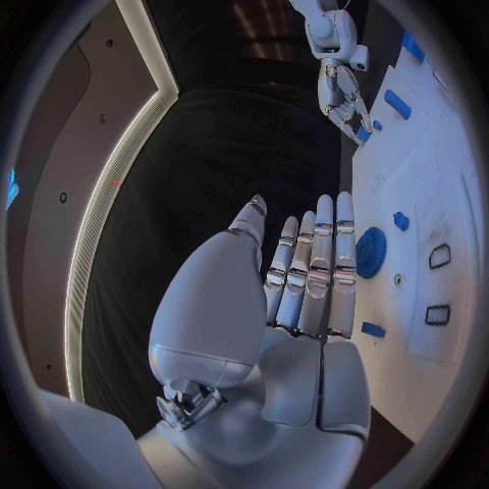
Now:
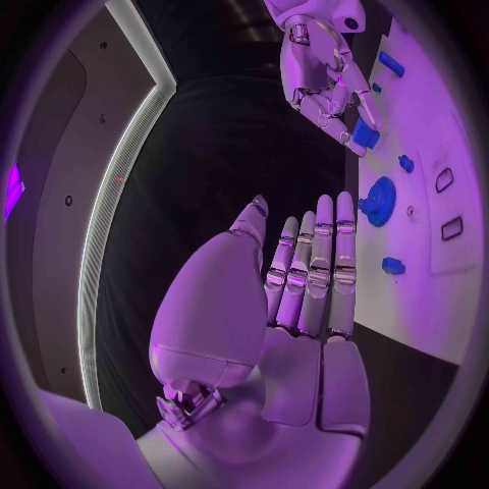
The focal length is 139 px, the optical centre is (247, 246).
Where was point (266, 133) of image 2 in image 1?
[262, 154]
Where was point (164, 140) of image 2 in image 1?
[162, 147]
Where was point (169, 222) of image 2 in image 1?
[161, 233]
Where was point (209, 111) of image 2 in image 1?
[208, 124]
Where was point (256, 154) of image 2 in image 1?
[251, 174]
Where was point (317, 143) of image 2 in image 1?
[313, 167]
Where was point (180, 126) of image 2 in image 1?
[179, 136]
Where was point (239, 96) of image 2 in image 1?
[239, 112]
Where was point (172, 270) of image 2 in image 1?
[161, 282]
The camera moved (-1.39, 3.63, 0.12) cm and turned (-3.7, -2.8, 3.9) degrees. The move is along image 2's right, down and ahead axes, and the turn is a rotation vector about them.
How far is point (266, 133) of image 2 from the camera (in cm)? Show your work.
Same point in image 1: (262, 154)
Lens distortion: too large to triangulate
Estimated depth ~ 62.2 cm
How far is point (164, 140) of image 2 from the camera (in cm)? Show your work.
Same point in image 1: (162, 147)
Lens distortion: too large to triangulate
Estimated depth ~ 76.1 cm
